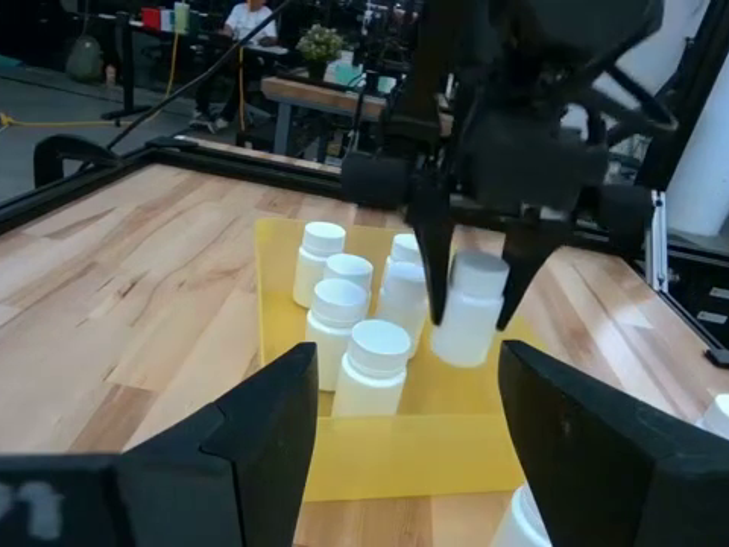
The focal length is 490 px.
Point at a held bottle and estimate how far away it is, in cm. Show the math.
Position in the image: (470, 310)
Endpoints: (456, 364), (486, 254)
Span in pixels = √((486 - 456)² + (364 - 254)²) = 114 px
Actual span ≈ 7.6 cm
Distance = focal length · actual span / span in pixels = 490 · 7.6 / 114 = 32.7 cm
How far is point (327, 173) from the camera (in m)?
0.781
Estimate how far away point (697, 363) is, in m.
0.487
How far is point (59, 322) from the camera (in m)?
0.355
